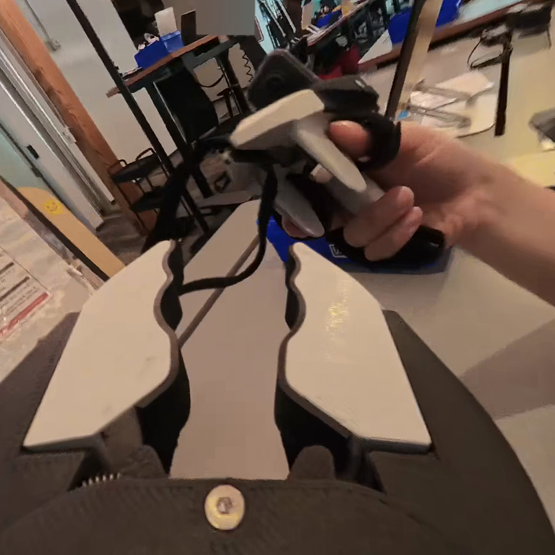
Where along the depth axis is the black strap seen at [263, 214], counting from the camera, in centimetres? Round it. 19 centimetres
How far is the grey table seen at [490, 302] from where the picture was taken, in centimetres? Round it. 45 centimetres
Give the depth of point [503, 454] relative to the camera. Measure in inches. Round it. 3 inches
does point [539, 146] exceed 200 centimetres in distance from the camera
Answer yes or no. no
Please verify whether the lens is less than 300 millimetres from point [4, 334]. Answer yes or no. no
